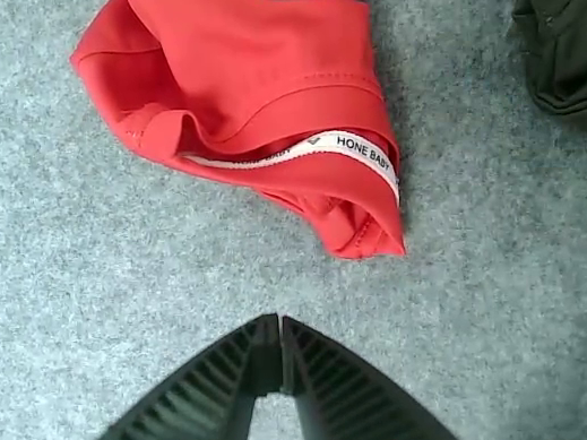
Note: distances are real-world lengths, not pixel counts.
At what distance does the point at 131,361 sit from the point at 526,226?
215 mm

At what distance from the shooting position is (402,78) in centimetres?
23.6

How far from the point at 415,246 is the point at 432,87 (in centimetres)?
7.3

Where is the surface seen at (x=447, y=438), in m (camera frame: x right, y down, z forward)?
(0.026, 0.037, 0.084)

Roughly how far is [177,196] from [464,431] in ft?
0.608

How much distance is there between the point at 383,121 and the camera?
0.699 ft

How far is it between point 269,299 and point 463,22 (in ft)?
0.519

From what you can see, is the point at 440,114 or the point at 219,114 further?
the point at 440,114

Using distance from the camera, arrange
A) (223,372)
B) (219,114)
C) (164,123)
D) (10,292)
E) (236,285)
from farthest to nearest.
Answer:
(10,292), (236,285), (219,114), (164,123), (223,372)

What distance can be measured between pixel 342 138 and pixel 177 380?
4.83 inches

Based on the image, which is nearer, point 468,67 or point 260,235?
point 468,67

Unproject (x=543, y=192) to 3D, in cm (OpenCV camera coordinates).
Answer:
(11.3, -1.2, 22.9)

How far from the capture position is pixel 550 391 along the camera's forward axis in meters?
0.235

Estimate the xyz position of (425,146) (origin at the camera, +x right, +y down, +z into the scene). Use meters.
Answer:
(0.061, -0.034, 0.237)

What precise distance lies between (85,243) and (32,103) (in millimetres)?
79

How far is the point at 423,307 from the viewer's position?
0.801ft

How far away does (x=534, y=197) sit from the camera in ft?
0.753

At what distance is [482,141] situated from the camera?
232 mm

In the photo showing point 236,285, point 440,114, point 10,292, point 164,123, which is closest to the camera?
point 164,123

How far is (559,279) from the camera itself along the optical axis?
23.0 cm

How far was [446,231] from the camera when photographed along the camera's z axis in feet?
0.784

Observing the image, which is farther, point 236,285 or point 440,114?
point 236,285

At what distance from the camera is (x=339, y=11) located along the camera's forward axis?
200mm
